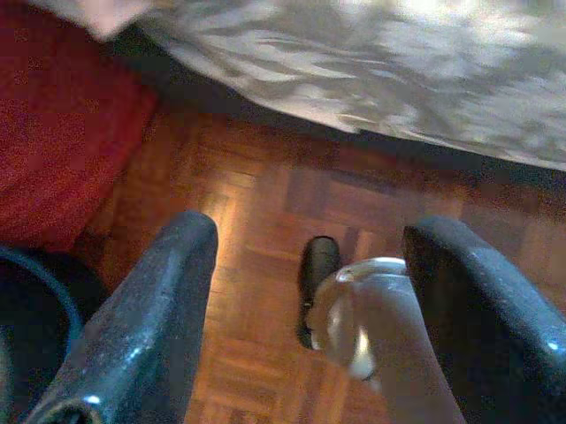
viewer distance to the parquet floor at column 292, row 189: 26.3 in
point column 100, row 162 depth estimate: 23.0 in
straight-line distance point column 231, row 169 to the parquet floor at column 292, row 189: 4.8 in
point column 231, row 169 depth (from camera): 26.4 in
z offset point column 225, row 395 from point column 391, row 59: 14.9 in
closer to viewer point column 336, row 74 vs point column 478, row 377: Point column 478, row 377
